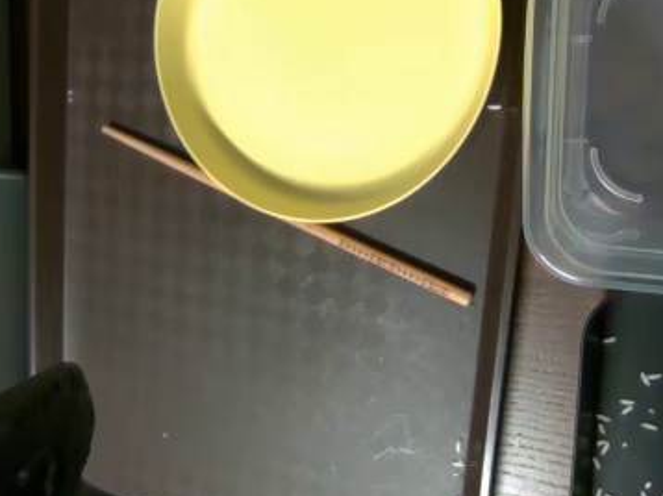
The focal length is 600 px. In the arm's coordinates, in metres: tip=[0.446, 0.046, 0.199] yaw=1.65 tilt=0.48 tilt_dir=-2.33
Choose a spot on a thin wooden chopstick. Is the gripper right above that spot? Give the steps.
Thin wooden chopstick: pixel (399, 267)
Where the gripper would land: (522, 241)
Gap right in the picture ≈ -0.061 m
Gap up in the picture ≈ -0.016 m
Picture right, in the arm's axes = (cos(yaw), sin(yaw)) = (cos(1.65), sin(1.65)) = (-0.079, 0.997)
Picture up, in the arm's axes = (-sin(yaw), cos(yaw)) = (-0.997, -0.079)
Move = gap right × picture right + gap up × picture up = -0.061 × (-0.079, 0.997) + (-0.016) × (-0.997, -0.079) = (0.021, -0.060) m
Goal = tip + move = (0.446, 0.046) + (0.021, -0.060) = (0.467, -0.014) m
Length of the move = √(0.021² + (-0.060)²) = 0.064 m
Lined up (within 0.02 m)? 0.064 ≥ 0.02, so no
